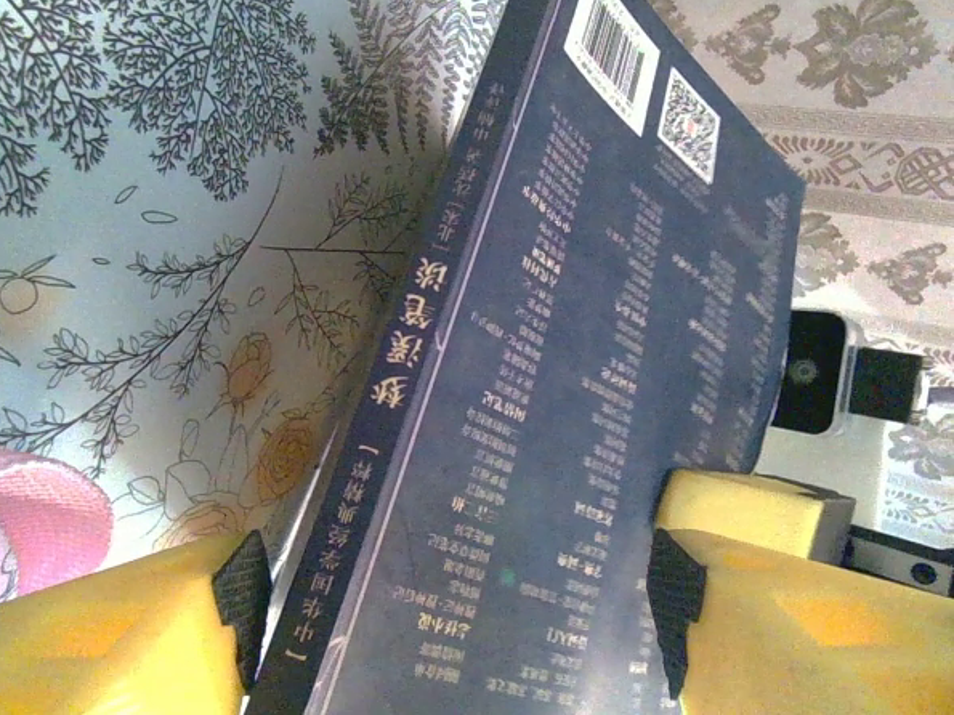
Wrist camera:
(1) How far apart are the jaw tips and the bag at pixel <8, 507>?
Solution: 85 mm
